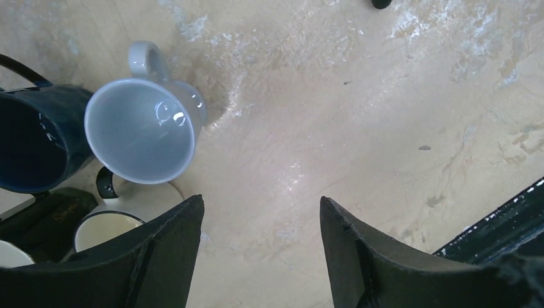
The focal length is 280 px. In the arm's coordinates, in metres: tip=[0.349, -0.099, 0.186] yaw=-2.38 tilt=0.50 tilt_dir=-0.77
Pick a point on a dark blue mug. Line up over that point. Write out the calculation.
Dark blue mug: at (46, 152)
Spot straight below the gripper: (271, 126)
Gap right in the picture ≈ -0.215 m
Gap up in the picture ≈ -0.015 m
Picture right, in the arm's axes = (cos(yaw), sin(yaw)) = (cos(-2.38), sin(-2.38)) = (-0.724, -0.690)
Picture up, in the arm's axes = (-sin(yaw), cos(yaw)) = (0.690, -0.724)
Move = gap right × picture right + gap up × picture up = -0.215 × (-0.724, -0.690) + (-0.015) × (0.690, -0.724) = (0.145, 0.159) m
New position = tip + move = (0.349, -0.099) + (0.145, 0.159) = (0.494, 0.060) m
Distance to move = √(0.145² + 0.159²) = 0.215 m
Already lined up (within 0.02 m)? 0.215 ≥ 0.02, so no
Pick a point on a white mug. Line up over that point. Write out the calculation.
White mug: at (146, 109)
Spot straight below the gripper: (271, 126)
Gap right in the picture ≈ -0.115 m
Gap up in the picture ≈ 0.026 m
Picture right, in the arm's axes = (cos(yaw), sin(yaw)) = (cos(-2.38), sin(-2.38)) = (-0.724, -0.690)
Picture up, in the arm's axes = (-sin(yaw), cos(yaw)) = (0.690, -0.724)
Move = gap right × picture right + gap up × picture up = -0.115 × (-0.724, -0.690) + 0.026 × (0.690, -0.724) = (0.101, 0.061) m
New position = tip + move = (0.349, -0.099) + (0.101, 0.061) = (0.450, -0.038) m
Distance to move = √(0.101² + 0.061²) = 0.118 m
Already lined up (within 0.02 m)? 0.118 ≥ 0.02, so no
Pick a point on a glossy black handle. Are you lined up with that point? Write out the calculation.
Glossy black handle: at (104, 178)
Spot straight below the gripper: (271, 126)
Gap right in the picture ≈ -0.153 m
Gap up in the picture ≈ -0.034 m
Picture right, in the arm's axes = (cos(yaw), sin(yaw)) = (cos(-2.38), sin(-2.38)) = (-0.724, -0.690)
Picture up, in the arm's axes = (-sin(yaw), cos(yaw)) = (0.690, -0.724)
Move = gap right × picture right + gap up × picture up = -0.153 × (-0.724, -0.690) + (-0.034) × (0.690, -0.724) = (0.087, 0.130) m
New position = tip + move = (0.349, -0.099) + (0.087, 0.130) = (0.436, 0.031) m
Distance to move = √(0.087² + 0.130²) = 0.156 m
Lined up (within 0.02 m)? 0.156 ≥ 0.02, so no
